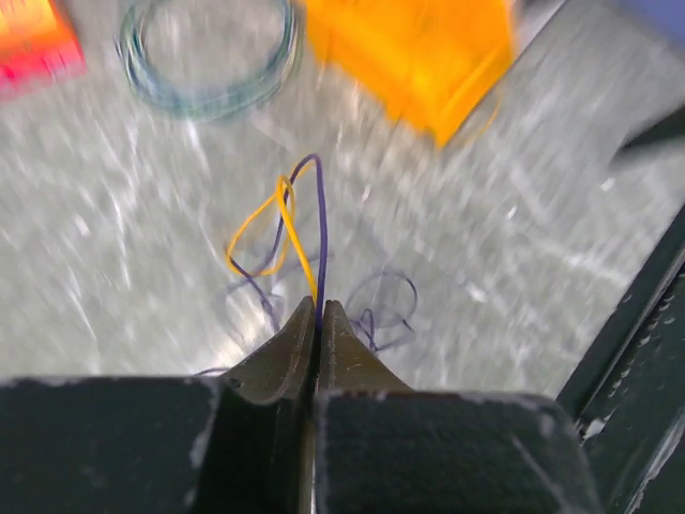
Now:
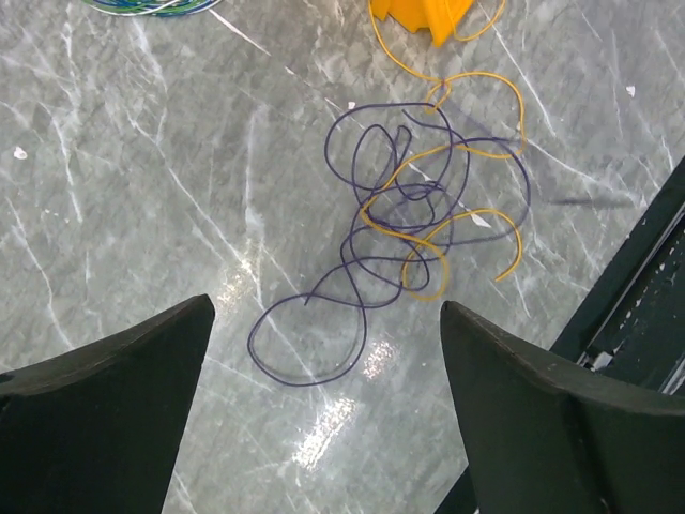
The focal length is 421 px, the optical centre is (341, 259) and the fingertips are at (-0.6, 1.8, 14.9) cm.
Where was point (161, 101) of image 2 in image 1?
[205, 189]
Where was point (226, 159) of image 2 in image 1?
[257, 238]
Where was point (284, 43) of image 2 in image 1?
[310, 144]
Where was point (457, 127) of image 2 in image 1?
[457, 214]
